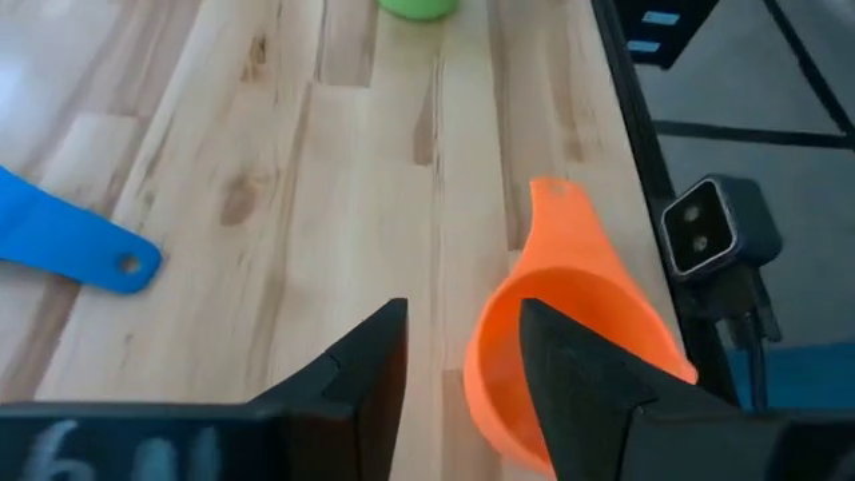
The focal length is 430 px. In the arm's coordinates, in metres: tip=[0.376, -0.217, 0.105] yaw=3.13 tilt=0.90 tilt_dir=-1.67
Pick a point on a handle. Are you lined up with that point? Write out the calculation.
Handle: pixel (60, 239)
Spot straight below the gripper: (425, 406)
Gap right in the image ≈ -0.180 m
Gap up in the image ≈ 0.069 m
Image right, in the arm's axes = (cos(yaw), sin(yaw)) = (cos(3.13), sin(3.13)) = (-1.000, 0.012)
Image up, in the arm's axes = (-sin(yaw), cos(yaw)) = (-0.012, -1.000)
Move = gap right · image right + gap up · image up = -0.180 · (-1.000, 0.012) + 0.069 · (-0.012, -1.000) = (0.179, -0.071) m
Target = tip + move = (0.376, -0.217) + (0.179, -0.071) = (0.555, -0.288) m
Length of the move = √(0.179² + (-0.071)²) = 0.193 m
Lined up (within 0.02 m)? 0.193 ≥ 0.02, so no
